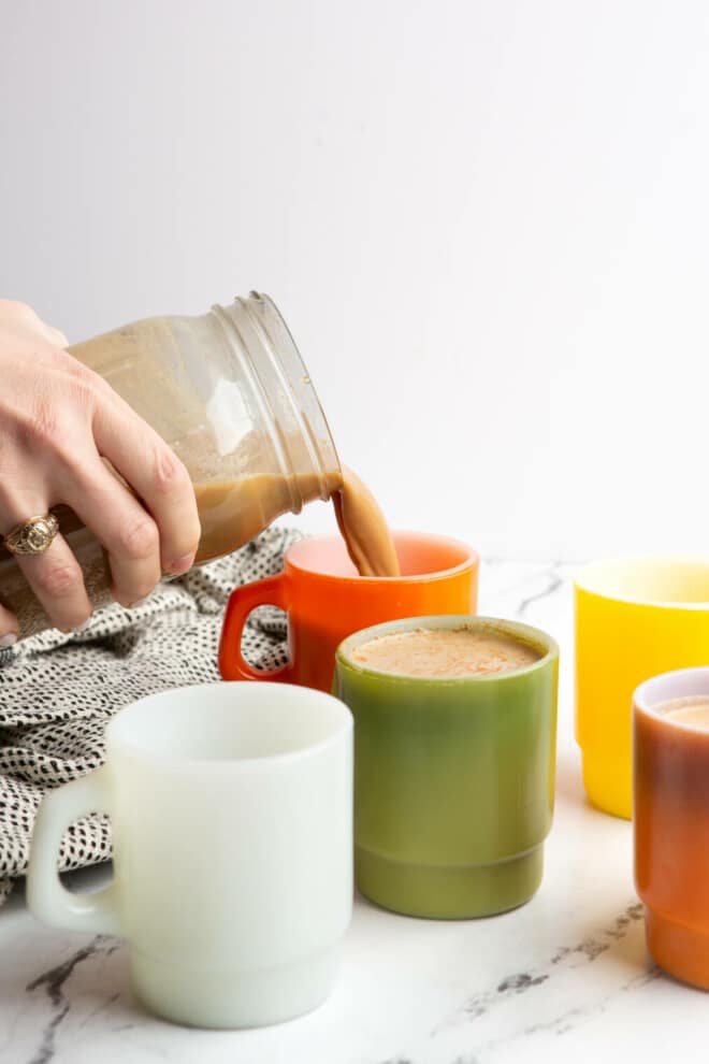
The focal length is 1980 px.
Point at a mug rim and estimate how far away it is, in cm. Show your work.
Pixel: (228, 762)
Edge pixels: (105, 736), (352, 719)
Span in pixels = sqrt((352 - 105)^2 + (736 - 719)^2) = 248 px
Physical span ≈ 7.9 cm
Depth = focal length * physical span / span in pixels = 1980 * 7.9 / 248 = 63.1 cm
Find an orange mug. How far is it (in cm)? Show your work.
Pixel: (346, 601)
Edge pixels: (219, 646), (477, 556)
Span in pixels = sqrt((477 - 219)^2 + (646 - 556)^2) = 273 px
Physical span ≈ 11.0 cm
Depth = focal length * physical span / span in pixels = 1980 * 11.0 / 273 = 79.8 cm
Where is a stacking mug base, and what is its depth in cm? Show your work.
Pixel: (232, 992)
Edge pixels: (135, 992), (331, 988)
Span in pixels = sqrt((331 - 135)^2 + (992 - 988)^2) = 196 px
Physical span ≈ 6.2 cm
Depth = focal length * physical span / span in pixels = 1980 * 6.2 / 196 = 62.6 cm
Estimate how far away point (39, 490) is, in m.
0.669
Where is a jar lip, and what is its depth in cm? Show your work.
Pixel: (283, 390)
Edge pixels: (240, 296), (328, 498)
Span in pixels = sqrt((328 - 240)^2 + (498 - 296)^2) = 220 px
Physical span ≈ 8.4 cm
Depth = focal length * physical span / span in pixels = 1980 * 8.4 / 220 = 75.6 cm
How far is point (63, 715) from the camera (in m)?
0.813
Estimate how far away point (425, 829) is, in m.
0.678
